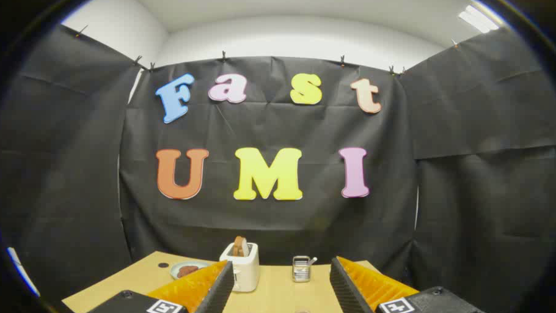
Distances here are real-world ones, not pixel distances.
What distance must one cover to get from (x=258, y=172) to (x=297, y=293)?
27.44 inches

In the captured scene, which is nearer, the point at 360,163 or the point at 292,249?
the point at 292,249

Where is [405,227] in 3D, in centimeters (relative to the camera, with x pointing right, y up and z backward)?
(77.1, -46.0, -95.8)

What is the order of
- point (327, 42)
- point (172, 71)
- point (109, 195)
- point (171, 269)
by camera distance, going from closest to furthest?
point (171, 269)
point (109, 195)
point (172, 71)
point (327, 42)

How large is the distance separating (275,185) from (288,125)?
390 millimetres

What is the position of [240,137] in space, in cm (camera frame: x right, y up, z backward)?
(-20.8, 12.6, -110.3)

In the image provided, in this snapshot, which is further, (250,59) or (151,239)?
(250,59)

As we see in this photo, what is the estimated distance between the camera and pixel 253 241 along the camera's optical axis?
94.6 cm

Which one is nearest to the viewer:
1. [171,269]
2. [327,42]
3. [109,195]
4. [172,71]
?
[171,269]

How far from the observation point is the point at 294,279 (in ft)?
2.171

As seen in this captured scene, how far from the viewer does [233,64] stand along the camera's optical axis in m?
1.236

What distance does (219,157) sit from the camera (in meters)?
1.072

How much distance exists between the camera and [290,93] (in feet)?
3.849

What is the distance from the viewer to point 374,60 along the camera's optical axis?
1314 mm

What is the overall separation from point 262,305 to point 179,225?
71.2 centimetres

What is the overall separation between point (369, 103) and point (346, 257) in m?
1.082

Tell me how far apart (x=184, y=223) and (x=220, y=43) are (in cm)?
162.4

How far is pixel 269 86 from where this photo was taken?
1182mm

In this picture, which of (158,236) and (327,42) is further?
(327,42)

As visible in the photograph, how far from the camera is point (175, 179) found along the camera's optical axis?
40.98 inches

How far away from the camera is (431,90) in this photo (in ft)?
3.035

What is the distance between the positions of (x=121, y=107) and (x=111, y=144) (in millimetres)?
321

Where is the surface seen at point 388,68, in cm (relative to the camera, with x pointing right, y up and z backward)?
(86.7, 85.2, -129.1)
